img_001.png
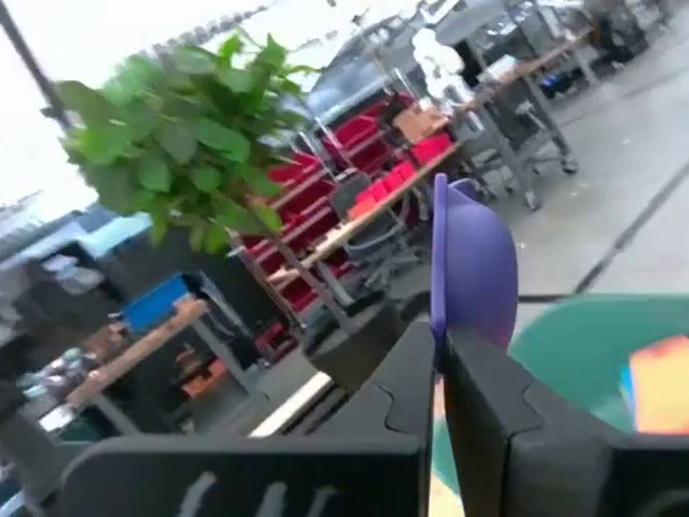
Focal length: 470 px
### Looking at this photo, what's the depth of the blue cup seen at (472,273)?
It's about 105 mm away.

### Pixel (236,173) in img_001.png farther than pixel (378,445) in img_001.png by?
Pixel (236,173) in img_001.png is farther by 364 mm.

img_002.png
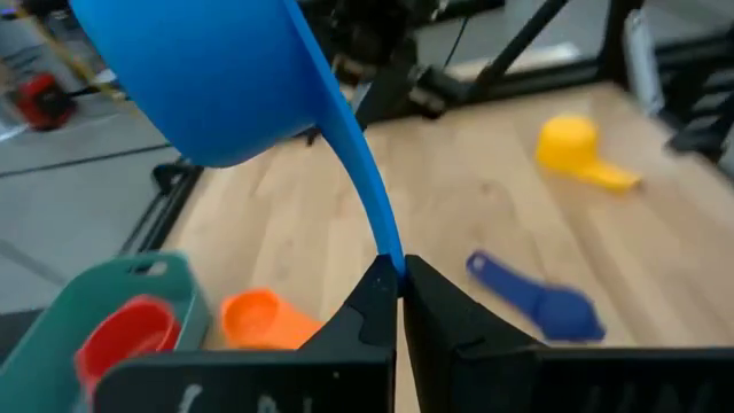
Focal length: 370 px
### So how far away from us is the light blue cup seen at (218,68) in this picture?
Roughly 93 mm.

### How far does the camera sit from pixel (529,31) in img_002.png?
It's about 564 mm away.

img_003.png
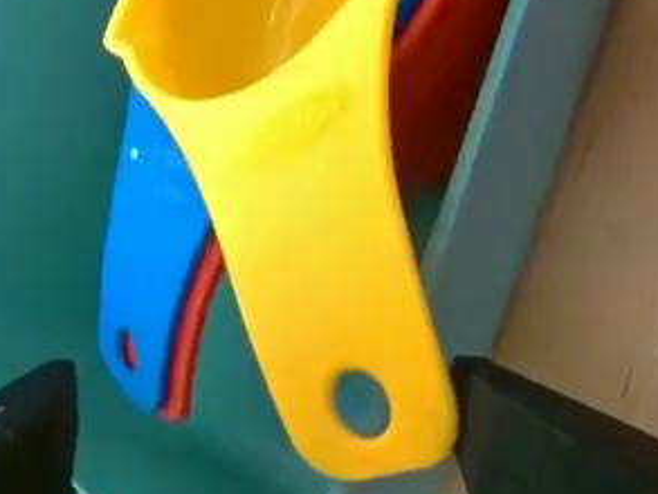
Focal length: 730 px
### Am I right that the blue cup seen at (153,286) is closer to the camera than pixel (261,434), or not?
Yes.

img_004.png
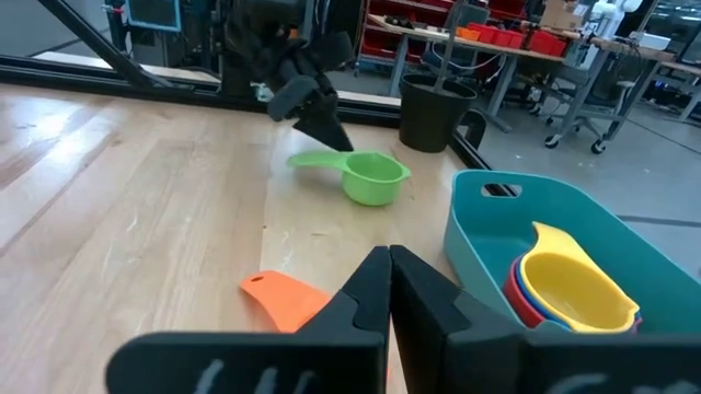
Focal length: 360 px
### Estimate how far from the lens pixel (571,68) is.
Estimated at 3175 mm.

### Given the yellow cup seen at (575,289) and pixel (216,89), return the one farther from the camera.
Pixel (216,89), by depth.

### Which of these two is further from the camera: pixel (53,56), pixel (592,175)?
It's pixel (592,175).

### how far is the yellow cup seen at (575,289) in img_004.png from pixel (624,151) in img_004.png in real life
It comes to 4082 mm.

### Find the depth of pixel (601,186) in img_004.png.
Maybe 2644 mm.

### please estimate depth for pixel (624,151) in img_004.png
3448 mm or so.

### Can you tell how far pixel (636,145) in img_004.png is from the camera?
Depth: 3735 mm.

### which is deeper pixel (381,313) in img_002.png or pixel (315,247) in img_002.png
I'd go with pixel (315,247) in img_002.png.

